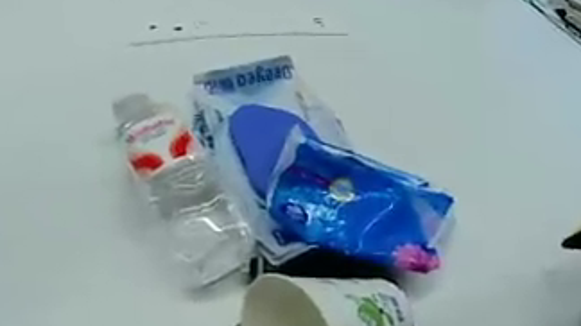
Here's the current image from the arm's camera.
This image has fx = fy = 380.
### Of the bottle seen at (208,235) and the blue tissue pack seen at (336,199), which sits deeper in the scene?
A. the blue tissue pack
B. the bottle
A.

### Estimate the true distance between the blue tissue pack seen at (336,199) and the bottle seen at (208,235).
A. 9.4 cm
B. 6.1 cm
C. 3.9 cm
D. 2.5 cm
A.

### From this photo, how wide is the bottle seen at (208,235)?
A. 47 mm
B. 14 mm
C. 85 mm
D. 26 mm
A.

